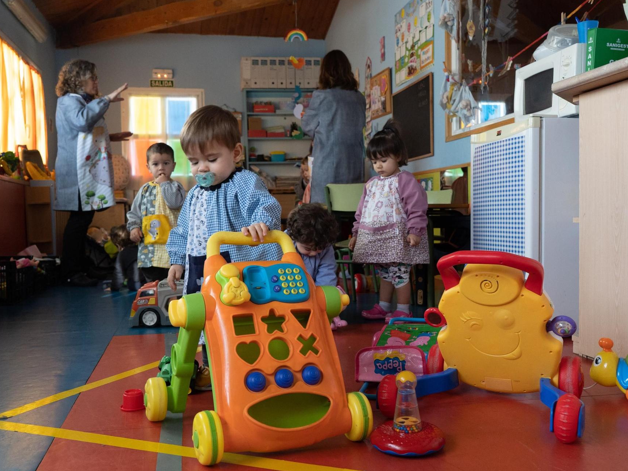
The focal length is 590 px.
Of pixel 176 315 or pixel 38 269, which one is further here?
pixel 38 269

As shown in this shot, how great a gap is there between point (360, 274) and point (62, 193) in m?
2.38

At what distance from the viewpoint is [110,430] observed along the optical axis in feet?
4.84

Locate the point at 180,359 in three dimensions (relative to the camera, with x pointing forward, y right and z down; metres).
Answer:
(1.44, -0.33, 0.31)

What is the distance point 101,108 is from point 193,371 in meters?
3.32

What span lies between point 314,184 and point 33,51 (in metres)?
4.61

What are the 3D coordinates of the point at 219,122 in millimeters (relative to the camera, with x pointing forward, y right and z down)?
(1741, -280, -337)

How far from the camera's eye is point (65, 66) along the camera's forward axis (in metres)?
4.44

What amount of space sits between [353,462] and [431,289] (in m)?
2.11

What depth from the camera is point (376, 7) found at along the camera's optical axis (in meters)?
6.08

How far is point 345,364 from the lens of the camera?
2103 mm

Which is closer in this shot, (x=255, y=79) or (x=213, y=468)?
(x=213, y=468)

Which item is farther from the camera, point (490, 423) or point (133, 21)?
point (133, 21)

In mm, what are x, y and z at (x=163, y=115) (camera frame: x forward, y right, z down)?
(8371, -2158, -1717)

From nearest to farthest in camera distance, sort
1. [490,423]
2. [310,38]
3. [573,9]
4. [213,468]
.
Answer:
1. [213,468]
2. [490,423]
3. [573,9]
4. [310,38]

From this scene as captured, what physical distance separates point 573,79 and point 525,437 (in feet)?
4.02

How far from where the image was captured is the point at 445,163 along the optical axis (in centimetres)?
452

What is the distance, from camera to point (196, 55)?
8393 mm

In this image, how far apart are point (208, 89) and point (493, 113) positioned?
17.9 feet

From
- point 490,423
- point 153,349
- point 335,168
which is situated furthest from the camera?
point 335,168

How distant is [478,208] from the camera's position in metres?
2.83

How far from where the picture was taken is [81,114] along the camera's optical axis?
14.1 ft

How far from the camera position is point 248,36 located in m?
8.49
